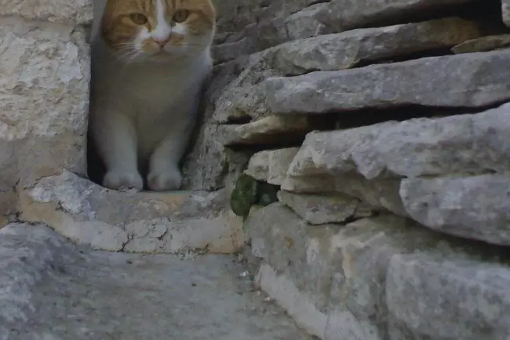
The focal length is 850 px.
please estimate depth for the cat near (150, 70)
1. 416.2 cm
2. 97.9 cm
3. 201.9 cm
2.
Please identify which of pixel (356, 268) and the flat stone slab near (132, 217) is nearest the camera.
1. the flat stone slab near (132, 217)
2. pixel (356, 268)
2.
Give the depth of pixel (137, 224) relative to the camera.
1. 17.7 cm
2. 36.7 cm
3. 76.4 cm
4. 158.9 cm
3.
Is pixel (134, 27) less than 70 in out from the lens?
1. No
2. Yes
2.
